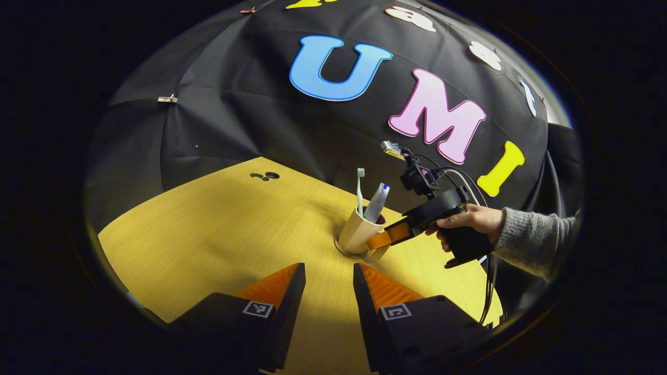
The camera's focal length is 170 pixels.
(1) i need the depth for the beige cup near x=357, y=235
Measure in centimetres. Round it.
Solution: 33 centimetres
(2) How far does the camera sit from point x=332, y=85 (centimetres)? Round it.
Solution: 45 centimetres
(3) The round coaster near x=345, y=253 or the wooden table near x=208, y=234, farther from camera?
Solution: The round coaster
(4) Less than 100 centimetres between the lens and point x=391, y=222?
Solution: Yes
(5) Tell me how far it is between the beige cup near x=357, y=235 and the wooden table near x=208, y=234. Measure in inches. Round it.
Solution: 12 inches
